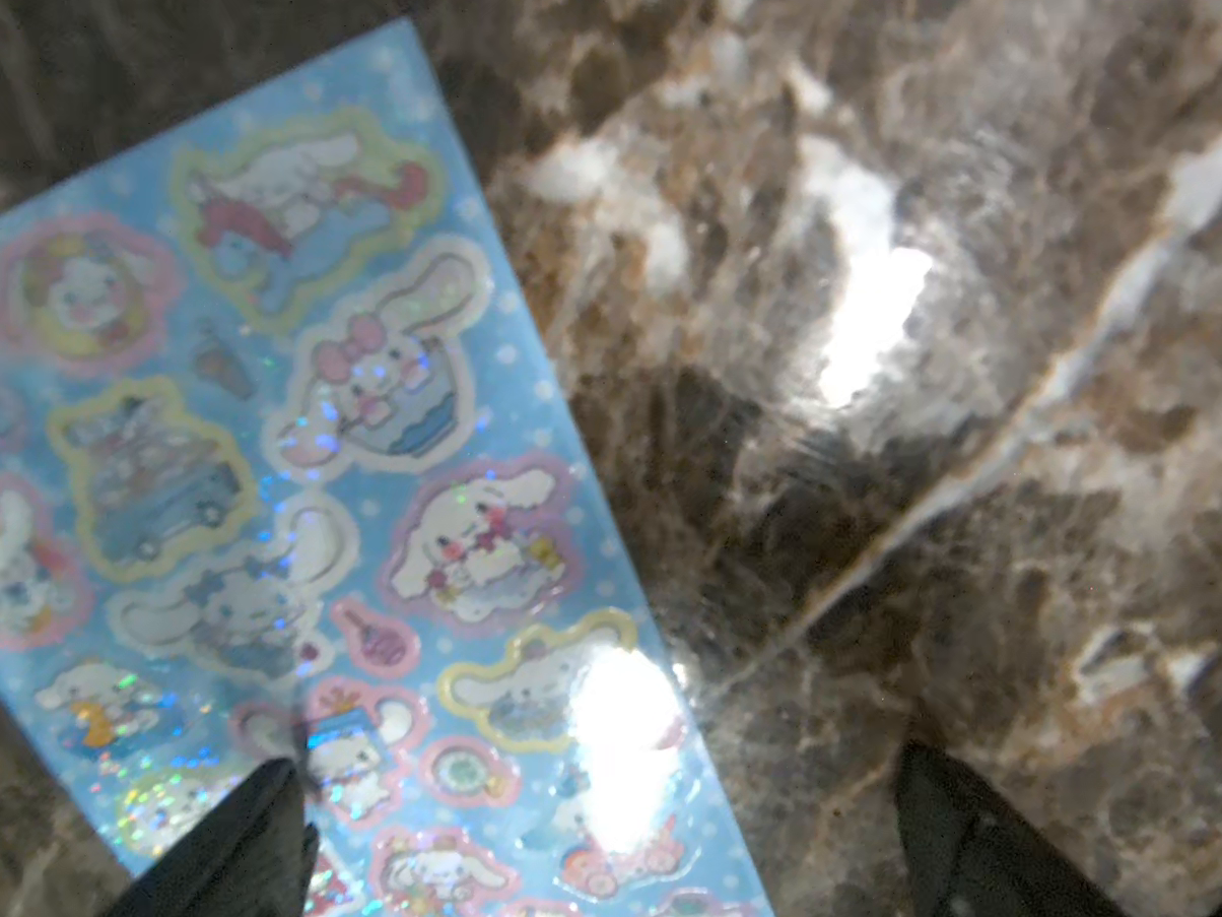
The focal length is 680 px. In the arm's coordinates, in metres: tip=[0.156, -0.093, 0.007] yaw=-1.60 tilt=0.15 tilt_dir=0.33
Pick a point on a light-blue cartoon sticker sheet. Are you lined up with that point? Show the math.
Light-blue cartoon sticker sheet: pixel (193, 422)
Where the gripper would land: (603, 782)
Error right in the image ≈ -0.047 m
Error up in the image ≈ 0.050 m
Image right, in the arm's axes = (cos(yaw), sin(yaw)) = (cos(-1.60), sin(-1.60)) = (-0.029, -1.000)
Image up, in the arm's axes = (-sin(yaw), cos(yaw)) = (1.000, -0.029)
Move = error right · image right + error up · image up = -0.047 · (-0.029, -1.000) + 0.050 · (1.000, -0.029) = (0.051, 0.046) m
New position = tip + move = (0.156, -0.093) + (0.051, 0.046) = (0.207, -0.047) m
Length of the move = √(0.051² + 0.046²) = 0.069 m
Lined up (within 0.02 m)? 0.069 ≥ 0.02, so no
